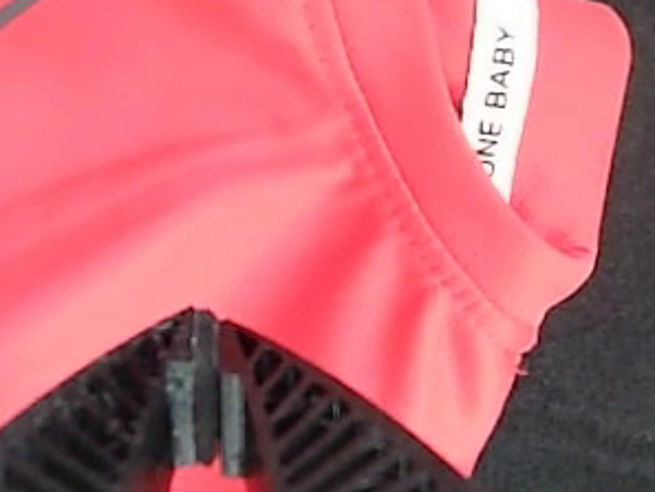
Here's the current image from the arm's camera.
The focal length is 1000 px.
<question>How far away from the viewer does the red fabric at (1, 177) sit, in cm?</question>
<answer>16.6 centimeters</answer>
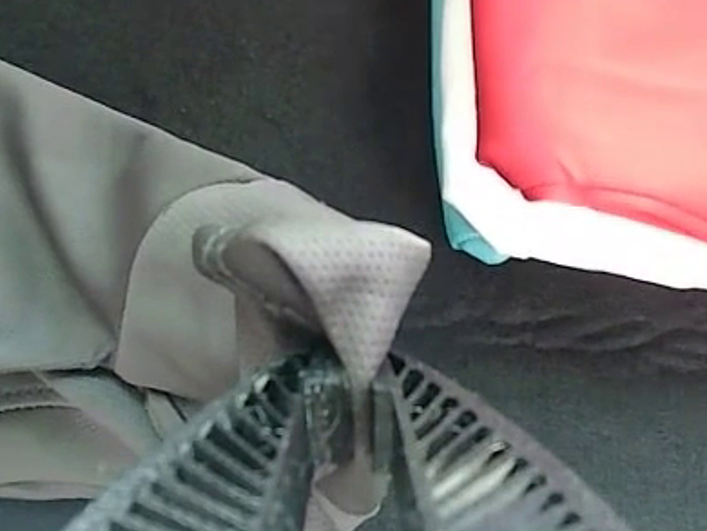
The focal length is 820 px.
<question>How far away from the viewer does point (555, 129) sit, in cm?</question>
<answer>19.5 centimeters</answer>
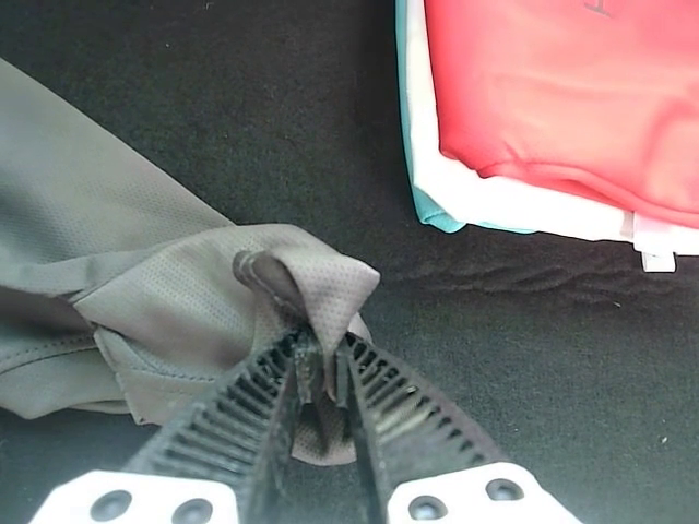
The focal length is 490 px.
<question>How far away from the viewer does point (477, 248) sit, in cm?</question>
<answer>21.8 centimeters</answer>
